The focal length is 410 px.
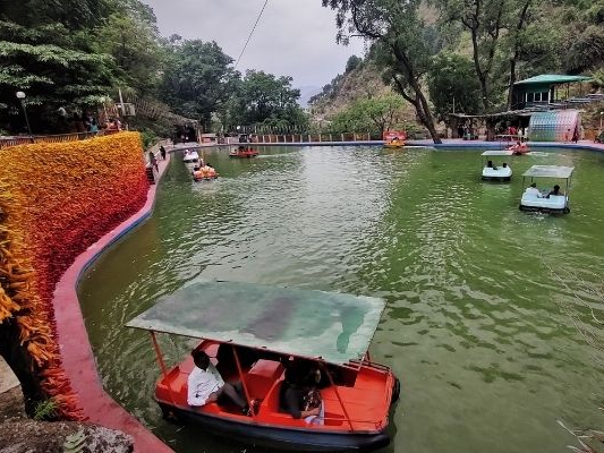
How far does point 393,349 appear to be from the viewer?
357 inches

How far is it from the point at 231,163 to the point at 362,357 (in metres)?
37.5

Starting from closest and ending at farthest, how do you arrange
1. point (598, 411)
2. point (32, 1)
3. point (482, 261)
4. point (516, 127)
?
point (598, 411) < point (482, 261) < point (32, 1) < point (516, 127)

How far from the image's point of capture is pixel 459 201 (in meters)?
20.3

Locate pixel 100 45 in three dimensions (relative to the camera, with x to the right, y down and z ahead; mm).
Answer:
(-16466, -14880, 35305)

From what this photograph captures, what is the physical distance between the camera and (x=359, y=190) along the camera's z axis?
960 inches

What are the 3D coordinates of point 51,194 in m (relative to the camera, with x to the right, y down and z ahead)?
(-7.98, -1.04, 13.89)

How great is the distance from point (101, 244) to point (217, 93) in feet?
197

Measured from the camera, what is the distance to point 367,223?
17.9m

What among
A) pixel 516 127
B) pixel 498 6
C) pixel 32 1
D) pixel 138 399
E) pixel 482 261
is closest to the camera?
pixel 138 399

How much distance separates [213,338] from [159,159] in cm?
4170

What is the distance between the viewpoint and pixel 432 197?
21491 mm

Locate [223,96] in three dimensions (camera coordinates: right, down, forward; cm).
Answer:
(-1322, -2229, 7191)

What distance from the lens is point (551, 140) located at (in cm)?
3942

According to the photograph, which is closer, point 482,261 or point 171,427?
point 171,427

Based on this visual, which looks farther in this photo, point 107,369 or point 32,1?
point 32,1

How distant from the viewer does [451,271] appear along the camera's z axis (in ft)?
41.0

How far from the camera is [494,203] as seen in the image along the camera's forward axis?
63.4 ft

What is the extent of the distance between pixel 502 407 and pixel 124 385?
7.35 metres

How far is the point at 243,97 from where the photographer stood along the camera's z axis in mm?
65100

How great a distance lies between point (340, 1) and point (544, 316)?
36430 millimetres

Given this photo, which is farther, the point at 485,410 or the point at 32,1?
the point at 32,1

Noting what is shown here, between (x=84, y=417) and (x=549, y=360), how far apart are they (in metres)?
8.79
